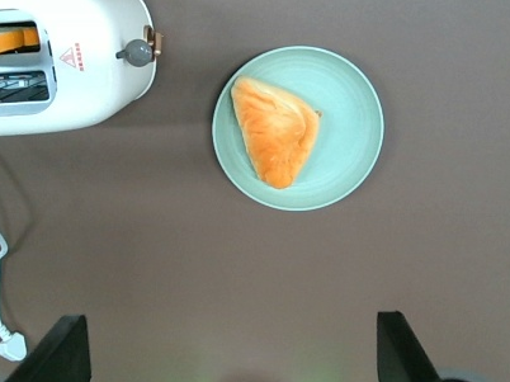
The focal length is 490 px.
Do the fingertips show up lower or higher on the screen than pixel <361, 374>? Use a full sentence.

In the shot, the fingertips appear higher than pixel <361, 374>.

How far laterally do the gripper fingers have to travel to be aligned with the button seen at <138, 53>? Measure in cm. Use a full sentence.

To line the gripper up with the button seen at <138, 53>, it needs to move 10.6 cm left.

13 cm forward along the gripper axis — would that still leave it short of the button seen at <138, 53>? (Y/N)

Y

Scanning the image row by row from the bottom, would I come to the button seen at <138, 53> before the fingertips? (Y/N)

N.

